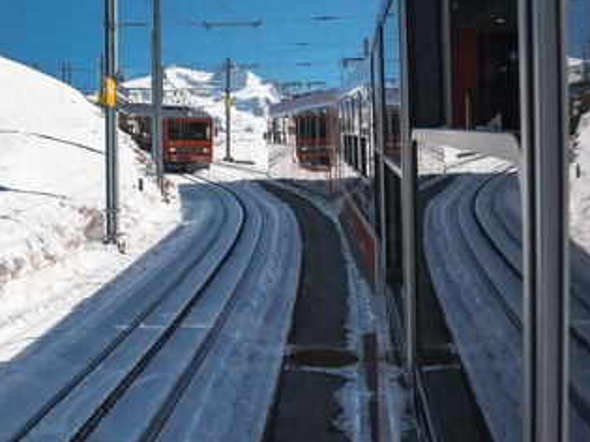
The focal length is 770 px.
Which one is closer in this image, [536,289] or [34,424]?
[536,289]

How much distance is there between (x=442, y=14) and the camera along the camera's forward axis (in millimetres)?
4476

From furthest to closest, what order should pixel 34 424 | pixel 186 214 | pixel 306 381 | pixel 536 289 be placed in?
pixel 186 214 → pixel 306 381 → pixel 34 424 → pixel 536 289

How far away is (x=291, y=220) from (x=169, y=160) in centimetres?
1938

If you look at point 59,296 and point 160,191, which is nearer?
point 59,296

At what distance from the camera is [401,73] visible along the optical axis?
514 cm

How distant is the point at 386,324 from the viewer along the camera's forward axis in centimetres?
910

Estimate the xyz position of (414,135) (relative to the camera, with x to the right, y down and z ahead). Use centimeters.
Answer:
(70, -51, 469)

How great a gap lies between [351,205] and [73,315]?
17.5 feet

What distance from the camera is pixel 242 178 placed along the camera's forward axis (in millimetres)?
34467

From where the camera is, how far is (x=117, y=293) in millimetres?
11204

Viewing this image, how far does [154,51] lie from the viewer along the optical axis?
2290cm

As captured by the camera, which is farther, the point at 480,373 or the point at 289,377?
the point at 289,377

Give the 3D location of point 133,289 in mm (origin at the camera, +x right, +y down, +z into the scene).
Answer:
(-2446, 1043, 11520)

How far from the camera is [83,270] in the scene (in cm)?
1303

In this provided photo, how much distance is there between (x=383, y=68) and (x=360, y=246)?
207 inches

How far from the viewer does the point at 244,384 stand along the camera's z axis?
7.26 metres

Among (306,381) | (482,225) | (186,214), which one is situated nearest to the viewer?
(482,225)

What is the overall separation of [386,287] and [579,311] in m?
5.98

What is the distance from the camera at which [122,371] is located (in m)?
7.39

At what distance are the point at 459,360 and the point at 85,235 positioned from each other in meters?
12.3

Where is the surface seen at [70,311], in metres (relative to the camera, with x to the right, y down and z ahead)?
(-2.99, 1.22, 10.00)

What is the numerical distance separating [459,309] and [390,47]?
2.87 meters
